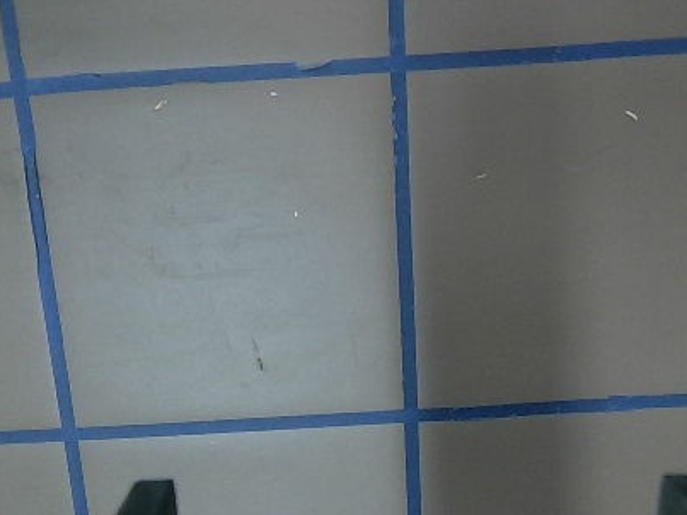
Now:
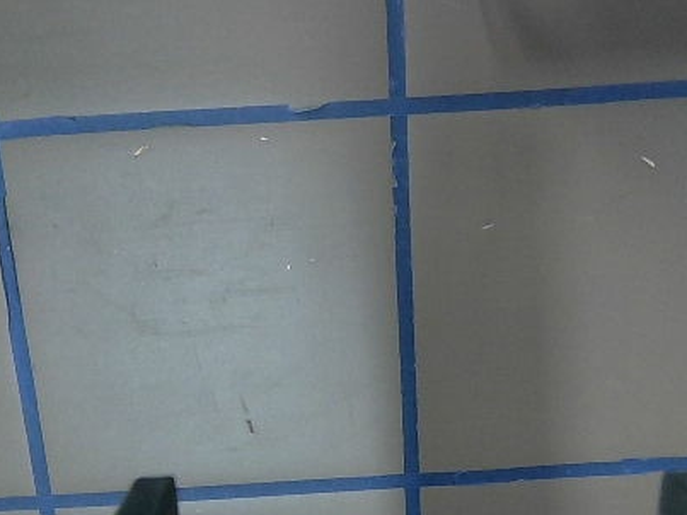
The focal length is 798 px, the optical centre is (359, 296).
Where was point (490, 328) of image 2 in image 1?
[483, 272]
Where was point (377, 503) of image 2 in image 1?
[379, 437]
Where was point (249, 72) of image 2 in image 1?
[260, 31]
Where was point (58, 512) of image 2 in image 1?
[82, 444]
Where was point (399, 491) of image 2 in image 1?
[399, 426]
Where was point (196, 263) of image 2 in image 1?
[211, 210]
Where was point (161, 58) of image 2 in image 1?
[179, 19]
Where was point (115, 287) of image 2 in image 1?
[136, 233]
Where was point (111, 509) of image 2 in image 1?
[132, 441]
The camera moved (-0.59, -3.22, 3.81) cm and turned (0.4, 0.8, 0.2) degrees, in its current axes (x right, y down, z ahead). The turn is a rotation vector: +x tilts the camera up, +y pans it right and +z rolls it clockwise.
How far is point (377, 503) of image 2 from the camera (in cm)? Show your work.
Match in image 1: (379, 437)
Lens distortion: small
Corrected for the turn = (379, 437) rotated by (-0.4, -0.8, -0.2) degrees = (368, 443)
Shift in y = 443 - 503 = -60 px
Pixels from centre = 443 - 296 = 147 px
Depth = (focal length · move down - pixels from centre · move ahead) / shift = (798 · (-3.22) - 147 · 3.81) / (-60) = (-2569.56 - 560.07) / (-60) = -3129.63 / (-60) = 52.2 cm
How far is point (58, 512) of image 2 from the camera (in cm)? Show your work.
Match in image 1: (82, 444)
Lens distortion: small
Corrected for the turn = (82, 444) rotated by (-0.4, -0.8, -0.2) degrees = (70, 452)
Shift in y = 452 - 512 = -60 px
Pixels from centre = 452 - 296 = 156 px
Depth = (focal length · move down - pixels from centre · move ahead) / shift = (798 · (-3.22) - 156 · 3.81) / (-60) = (-2569.56 - 594.36) / (-60) = -3163.92 / (-60) = 52.7 cm
